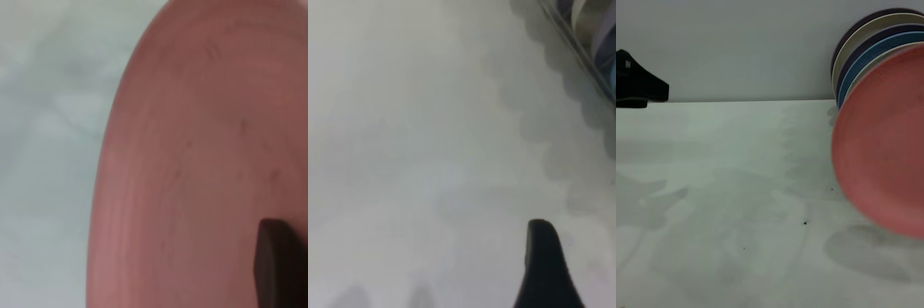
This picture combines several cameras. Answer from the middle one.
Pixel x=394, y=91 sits 31cm from the camera.
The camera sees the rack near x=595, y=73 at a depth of 44cm.
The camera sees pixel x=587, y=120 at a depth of 41cm.
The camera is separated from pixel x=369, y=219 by 26cm.
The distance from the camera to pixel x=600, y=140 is 41cm.
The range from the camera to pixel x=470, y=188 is 31cm.
